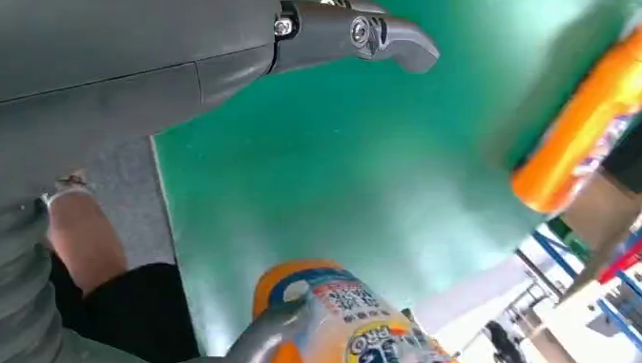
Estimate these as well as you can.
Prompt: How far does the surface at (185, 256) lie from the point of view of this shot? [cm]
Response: Roughly 35.1 centimeters.

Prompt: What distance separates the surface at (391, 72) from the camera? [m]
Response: That's 0.295 meters.

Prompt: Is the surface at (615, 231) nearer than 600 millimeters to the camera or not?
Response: no

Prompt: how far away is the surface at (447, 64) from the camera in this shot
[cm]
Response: It's roughly 31.5 centimeters from the lens.

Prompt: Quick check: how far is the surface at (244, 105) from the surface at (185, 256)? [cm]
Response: Roughly 15.9 centimeters.

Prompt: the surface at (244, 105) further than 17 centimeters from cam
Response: yes

